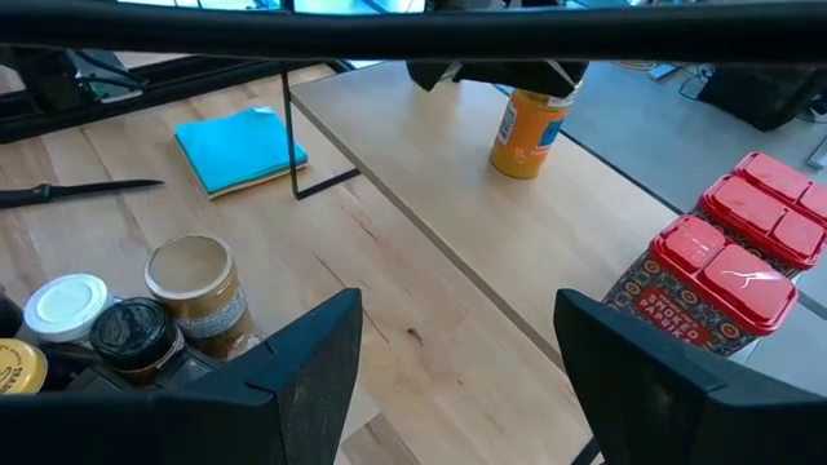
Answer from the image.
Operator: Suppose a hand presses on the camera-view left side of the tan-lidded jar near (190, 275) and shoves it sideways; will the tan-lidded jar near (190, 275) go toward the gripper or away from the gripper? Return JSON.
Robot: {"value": "toward the gripper"}
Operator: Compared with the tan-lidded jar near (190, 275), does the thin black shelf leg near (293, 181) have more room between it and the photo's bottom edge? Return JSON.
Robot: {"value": "yes"}
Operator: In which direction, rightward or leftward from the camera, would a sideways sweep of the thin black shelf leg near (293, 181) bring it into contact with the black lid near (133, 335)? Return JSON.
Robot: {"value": "leftward"}
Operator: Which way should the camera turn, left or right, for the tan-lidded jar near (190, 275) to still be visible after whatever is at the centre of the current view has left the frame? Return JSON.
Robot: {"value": "left"}
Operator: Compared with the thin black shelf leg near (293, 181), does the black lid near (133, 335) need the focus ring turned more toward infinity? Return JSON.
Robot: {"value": "no"}
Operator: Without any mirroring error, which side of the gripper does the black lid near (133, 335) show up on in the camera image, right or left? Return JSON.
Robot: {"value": "left"}
